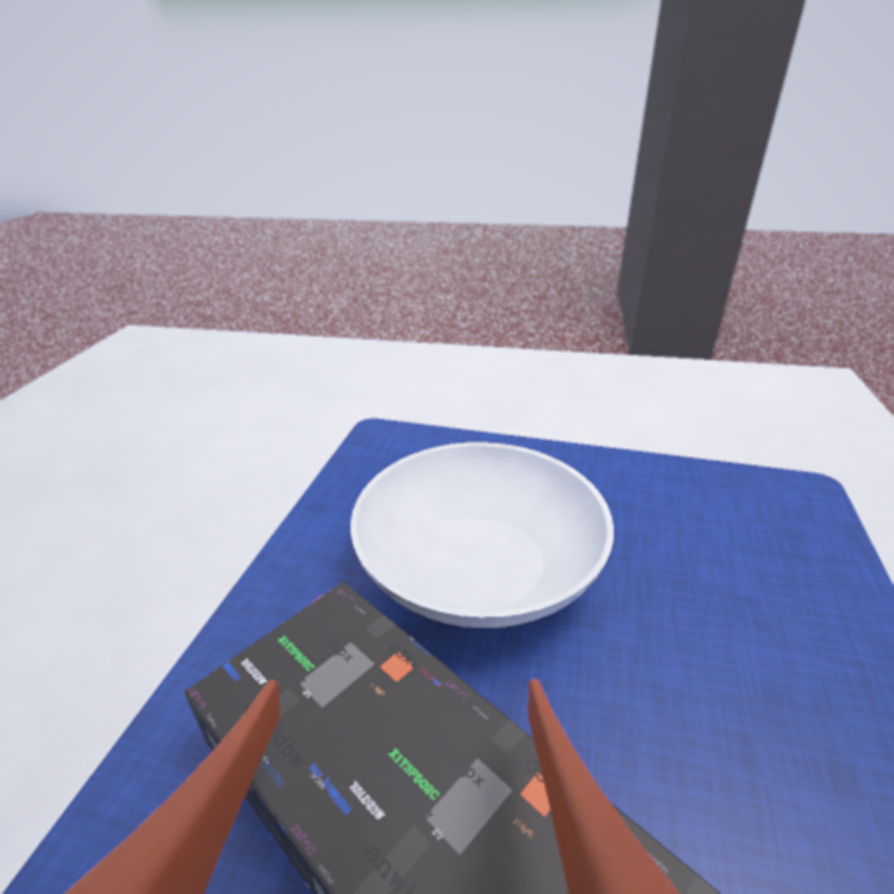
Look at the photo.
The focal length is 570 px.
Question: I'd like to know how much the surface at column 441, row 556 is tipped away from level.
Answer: 0 degrees

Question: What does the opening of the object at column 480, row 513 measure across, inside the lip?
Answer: 10.8 cm

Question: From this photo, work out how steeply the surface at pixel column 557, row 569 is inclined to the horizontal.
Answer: 34 degrees

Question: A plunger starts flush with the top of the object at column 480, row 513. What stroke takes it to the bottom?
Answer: 2.8 cm

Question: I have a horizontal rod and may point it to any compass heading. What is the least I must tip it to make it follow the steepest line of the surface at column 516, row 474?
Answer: 52 degrees

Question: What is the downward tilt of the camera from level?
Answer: 34 degrees

